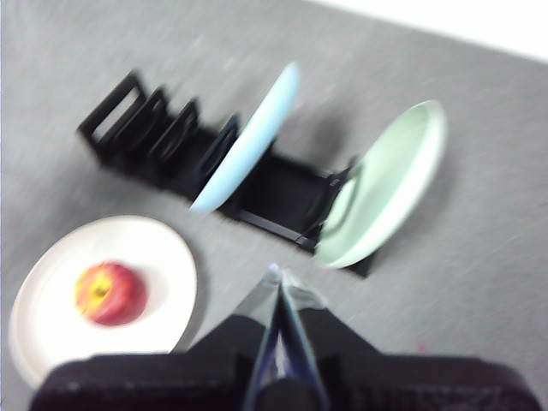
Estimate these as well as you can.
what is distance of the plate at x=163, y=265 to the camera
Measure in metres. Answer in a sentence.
From the viewpoint of this photo, the plate at x=163, y=265 is 0.477 m away.
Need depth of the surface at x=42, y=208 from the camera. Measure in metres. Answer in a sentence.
Seen from the camera, the surface at x=42, y=208 lies at a depth of 0.537 m.
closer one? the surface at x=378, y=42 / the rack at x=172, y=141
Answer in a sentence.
The surface at x=378, y=42 and the rack at x=172, y=141 differ in depth, and the closer of them is the rack at x=172, y=141.
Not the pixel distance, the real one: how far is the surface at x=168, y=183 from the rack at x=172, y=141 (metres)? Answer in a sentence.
The straight-line distance between the surface at x=168, y=183 and the rack at x=172, y=141 is 0.058 m.
